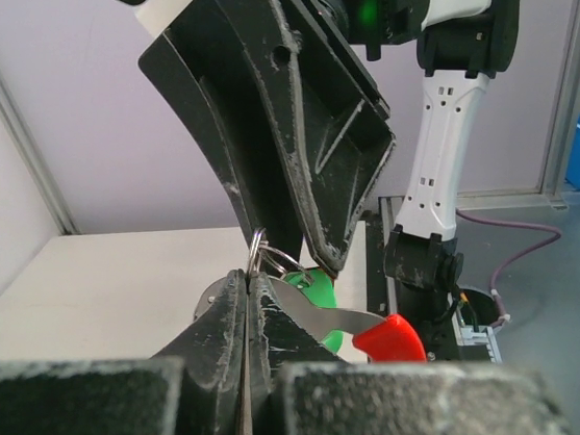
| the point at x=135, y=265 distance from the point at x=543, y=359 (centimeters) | 67.7 |
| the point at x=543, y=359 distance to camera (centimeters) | 56.5 |
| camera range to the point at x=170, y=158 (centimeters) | 91.1 |
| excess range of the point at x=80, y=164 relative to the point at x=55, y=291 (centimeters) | 12.8 |
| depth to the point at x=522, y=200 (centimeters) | 84.3 |
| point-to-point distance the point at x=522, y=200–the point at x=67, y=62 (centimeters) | 88.1 |
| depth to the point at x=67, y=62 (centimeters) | 81.8 |
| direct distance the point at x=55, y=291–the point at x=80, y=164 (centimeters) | 28.8 |
